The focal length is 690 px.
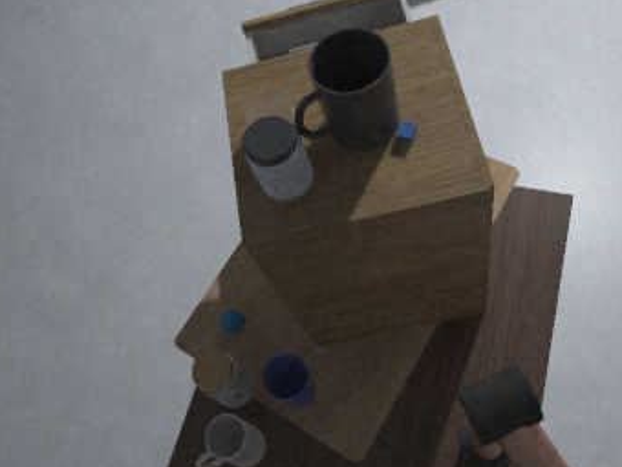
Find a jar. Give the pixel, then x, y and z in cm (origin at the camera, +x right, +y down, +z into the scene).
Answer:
[224, 378], at (-13.2, 21.9, 105.6)

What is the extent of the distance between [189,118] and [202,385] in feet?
5.67

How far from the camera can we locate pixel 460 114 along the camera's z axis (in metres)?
0.80

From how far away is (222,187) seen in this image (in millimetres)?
2459

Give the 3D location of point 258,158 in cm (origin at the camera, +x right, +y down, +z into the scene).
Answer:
(-5.5, -7.9, 72.0)

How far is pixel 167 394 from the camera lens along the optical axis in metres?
2.19

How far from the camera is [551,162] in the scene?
224.4 cm

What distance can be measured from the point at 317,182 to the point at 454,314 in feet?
1.46

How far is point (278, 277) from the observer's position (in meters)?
0.89

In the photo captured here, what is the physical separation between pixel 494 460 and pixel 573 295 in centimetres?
122.4

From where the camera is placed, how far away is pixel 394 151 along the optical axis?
2.625ft

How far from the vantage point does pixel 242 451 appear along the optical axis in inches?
40.85

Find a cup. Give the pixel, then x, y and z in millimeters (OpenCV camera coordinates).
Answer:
(289,380), at (-35, 244, 1162)

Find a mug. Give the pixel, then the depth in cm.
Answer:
(229, 440), 114.9 cm

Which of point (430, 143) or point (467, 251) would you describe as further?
point (467, 251)

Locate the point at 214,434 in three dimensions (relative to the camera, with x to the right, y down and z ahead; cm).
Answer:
(-14.9, 31.1, 108.4)

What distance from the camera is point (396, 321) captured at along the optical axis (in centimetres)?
112.3

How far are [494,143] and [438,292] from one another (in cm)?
140.9
